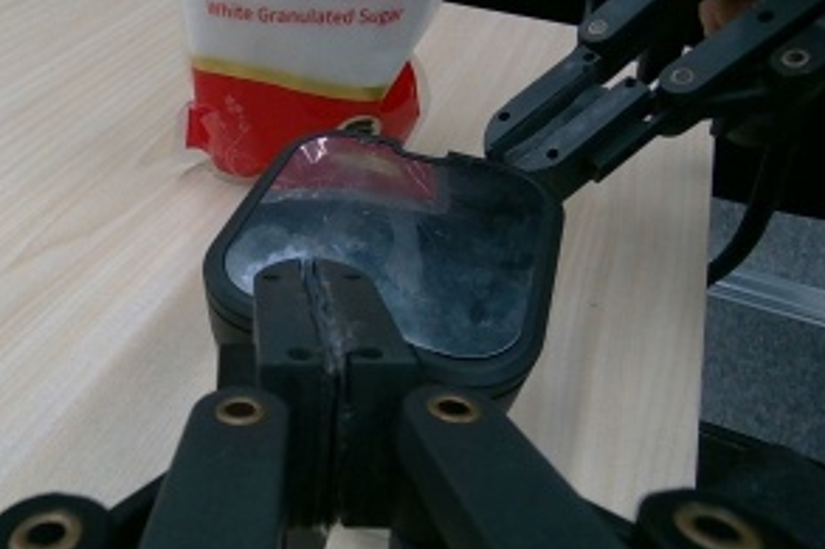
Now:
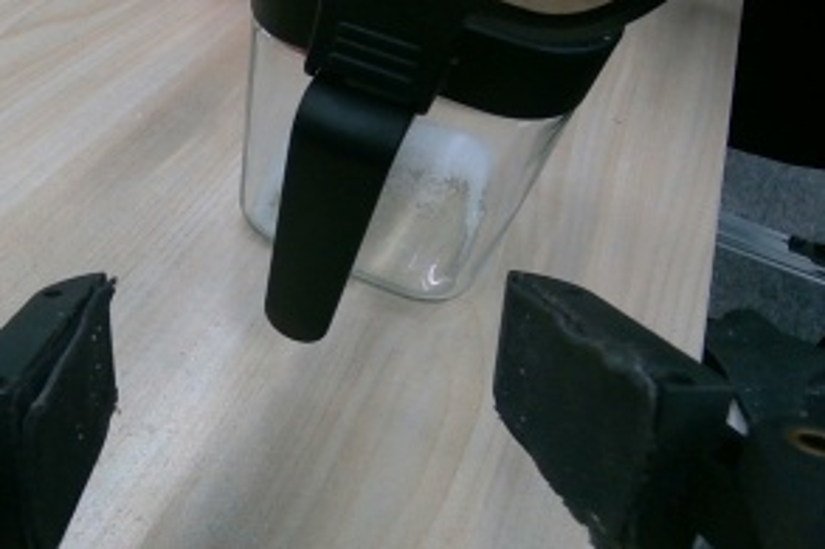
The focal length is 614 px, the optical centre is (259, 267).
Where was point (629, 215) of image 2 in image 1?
[608, 419]
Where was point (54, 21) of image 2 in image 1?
[59, 242]
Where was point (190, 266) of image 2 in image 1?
hidden
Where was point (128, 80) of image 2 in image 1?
[125, 304]
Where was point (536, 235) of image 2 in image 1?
hidden
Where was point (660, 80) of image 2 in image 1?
[635, 250]
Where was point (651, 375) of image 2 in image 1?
on the gripper
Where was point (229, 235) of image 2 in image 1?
hidden
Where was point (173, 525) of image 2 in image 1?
out of view
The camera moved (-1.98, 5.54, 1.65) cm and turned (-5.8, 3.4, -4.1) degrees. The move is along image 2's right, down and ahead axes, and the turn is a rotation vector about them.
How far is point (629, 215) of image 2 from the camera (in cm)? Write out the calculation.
In image 1: (608, 419)
Lens distortion: small
Corrected for the turn = (608, 419) rotated by (5.8, -3.4, 4.1) degrees = (546, 373)
Disparity in y = 373 - 215 = 158 px
Pixels from centre = 373 - 267 = 106 px
Depth = (focal length * move down - pixels from centre * move ahead) / disparity = (614 * 5.54 - 106 * 1.65) / 158 = (3401.56 - 174.9) / 158 = 3226.66 / 158 = 20.4 cm
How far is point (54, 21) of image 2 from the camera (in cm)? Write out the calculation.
In image 1: (59, 242)
Lens distortion: small
Corrected for the turn = (59, 242) rotated by (5.8, -3.4, 4.1) degrees = (20, 162)
Disparity in y = 162 - 21 = 141 px
Pixels from centre = 162 - 267 = -105 px
Depth = (focal length * move down - pixels from centre * move ahead) / disparity = (614 * 5.54 - (-105) * 1.65) / 141 = (3401.56 - (-173.25)) / 141 = 3574.81 / 141 = 25.4 cm
